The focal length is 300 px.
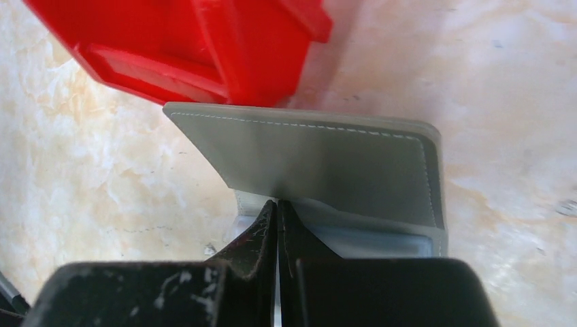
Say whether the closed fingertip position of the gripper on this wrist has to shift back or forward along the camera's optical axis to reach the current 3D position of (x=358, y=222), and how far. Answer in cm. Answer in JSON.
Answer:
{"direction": "back", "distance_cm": 2.4}

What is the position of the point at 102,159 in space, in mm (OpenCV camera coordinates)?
(-138, -4, 217)

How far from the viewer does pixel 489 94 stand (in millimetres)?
112

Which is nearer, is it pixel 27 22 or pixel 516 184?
pixel 516 184

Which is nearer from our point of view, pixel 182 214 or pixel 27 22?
pixel 182 214

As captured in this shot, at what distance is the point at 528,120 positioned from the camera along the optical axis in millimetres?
107

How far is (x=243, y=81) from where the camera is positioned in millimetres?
94

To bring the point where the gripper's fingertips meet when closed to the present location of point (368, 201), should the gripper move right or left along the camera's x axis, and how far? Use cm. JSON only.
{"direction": "right", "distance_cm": 3.4}

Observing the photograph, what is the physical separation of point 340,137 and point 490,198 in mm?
73

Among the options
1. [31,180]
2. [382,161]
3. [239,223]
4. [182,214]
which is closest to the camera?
[382,161]

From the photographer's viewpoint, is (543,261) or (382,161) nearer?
(382,161)

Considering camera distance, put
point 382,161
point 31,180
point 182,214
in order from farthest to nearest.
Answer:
point 31,180 > point 182,214 > point 382,161

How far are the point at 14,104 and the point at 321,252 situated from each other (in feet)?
1.073

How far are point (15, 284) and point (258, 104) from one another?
34.8 cm

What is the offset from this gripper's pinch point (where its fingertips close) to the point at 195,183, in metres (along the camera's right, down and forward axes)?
(-0.053, -0.009, 0.030)

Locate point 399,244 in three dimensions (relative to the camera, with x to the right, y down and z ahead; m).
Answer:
(0.046, 0.033, 0.121)

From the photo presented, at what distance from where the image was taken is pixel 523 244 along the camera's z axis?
0.363ft

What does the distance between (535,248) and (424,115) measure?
0.212 feet

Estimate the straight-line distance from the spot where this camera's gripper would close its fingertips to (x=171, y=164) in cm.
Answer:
8.3

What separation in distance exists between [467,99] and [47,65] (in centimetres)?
30.1

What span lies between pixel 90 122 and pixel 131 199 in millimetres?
70

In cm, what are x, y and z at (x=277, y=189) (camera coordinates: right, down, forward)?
(-0.5, 1.1, 13.5)

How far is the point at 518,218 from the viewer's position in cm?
11.1

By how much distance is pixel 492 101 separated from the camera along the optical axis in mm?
112

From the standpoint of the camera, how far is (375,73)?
0.130 m

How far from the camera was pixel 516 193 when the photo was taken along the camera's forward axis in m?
0.110

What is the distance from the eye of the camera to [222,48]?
0.270 ft
